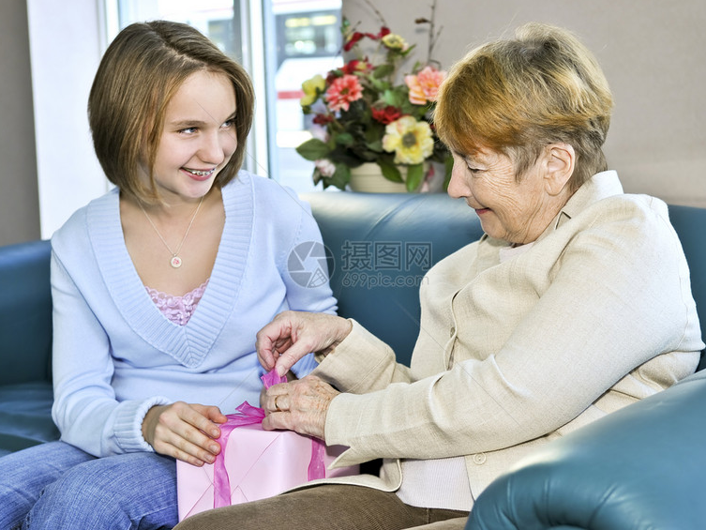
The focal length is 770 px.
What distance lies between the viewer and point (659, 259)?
975mm

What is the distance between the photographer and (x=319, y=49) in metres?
2.72

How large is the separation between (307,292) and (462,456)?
59 cm

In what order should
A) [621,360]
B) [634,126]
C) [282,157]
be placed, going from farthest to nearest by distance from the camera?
[282,157] > [634,126] > [621,360]

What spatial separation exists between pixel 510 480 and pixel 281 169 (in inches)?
90.6

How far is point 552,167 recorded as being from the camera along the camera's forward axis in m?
1.12

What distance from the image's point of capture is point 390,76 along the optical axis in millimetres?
2140

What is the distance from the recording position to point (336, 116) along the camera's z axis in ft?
6.65

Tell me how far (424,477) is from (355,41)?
1346 millimetres

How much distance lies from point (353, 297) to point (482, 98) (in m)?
0.71

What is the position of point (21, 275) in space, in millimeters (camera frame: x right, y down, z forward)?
(-822, 26, 1926)

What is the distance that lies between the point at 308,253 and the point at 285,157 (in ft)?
4.55

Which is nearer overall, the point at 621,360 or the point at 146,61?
the point at 621,360

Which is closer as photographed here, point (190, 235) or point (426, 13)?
point (190, 235)

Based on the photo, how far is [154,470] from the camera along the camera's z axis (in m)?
1.25

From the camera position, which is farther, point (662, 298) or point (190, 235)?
point (190, 235)

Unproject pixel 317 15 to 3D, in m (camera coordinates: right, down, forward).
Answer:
(-0.12, -0.87, 2.71)

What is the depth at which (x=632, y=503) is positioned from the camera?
2.20 ft

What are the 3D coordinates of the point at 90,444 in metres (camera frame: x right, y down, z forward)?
(-0.45, 0.31, 1.34)

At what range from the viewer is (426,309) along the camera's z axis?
4.34 feet

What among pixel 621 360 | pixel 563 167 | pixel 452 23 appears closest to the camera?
pixel 621 360

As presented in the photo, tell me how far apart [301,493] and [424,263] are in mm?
662

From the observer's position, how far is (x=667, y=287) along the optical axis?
3.17 feet
